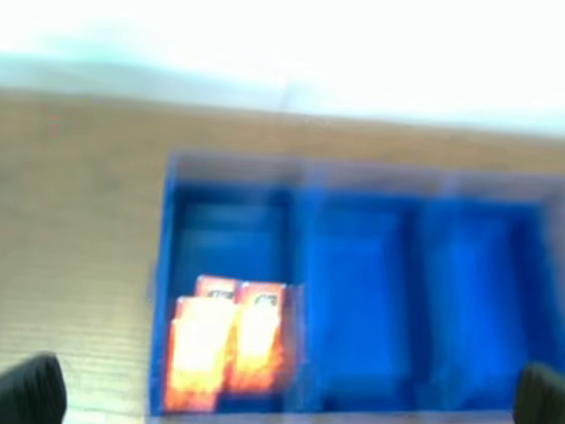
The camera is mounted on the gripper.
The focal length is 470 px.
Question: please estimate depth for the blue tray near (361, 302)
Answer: It's 42.0 cm away.

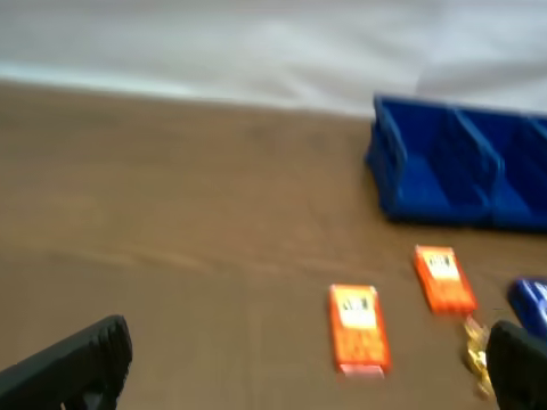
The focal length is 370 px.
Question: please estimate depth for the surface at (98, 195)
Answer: It's 39.2 cm away.

